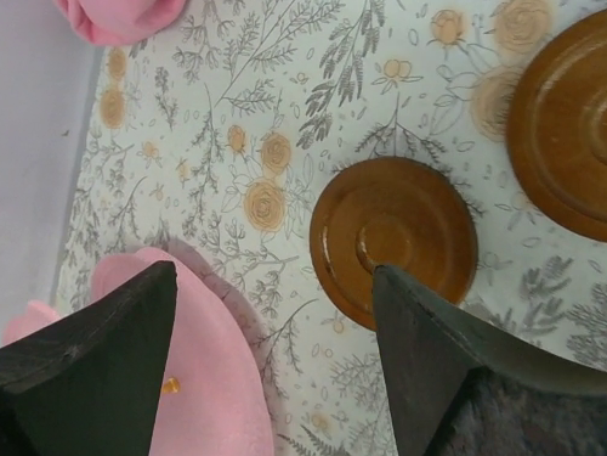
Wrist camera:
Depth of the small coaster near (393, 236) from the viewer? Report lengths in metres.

0.325 metres

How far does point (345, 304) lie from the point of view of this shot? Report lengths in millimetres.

347 millimetres

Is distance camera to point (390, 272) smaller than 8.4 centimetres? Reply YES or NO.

NO

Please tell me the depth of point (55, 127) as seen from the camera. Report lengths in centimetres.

51.6 centimetres

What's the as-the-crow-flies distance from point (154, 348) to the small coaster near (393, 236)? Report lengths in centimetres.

22.1 centimetres

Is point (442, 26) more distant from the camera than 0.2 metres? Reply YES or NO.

YES

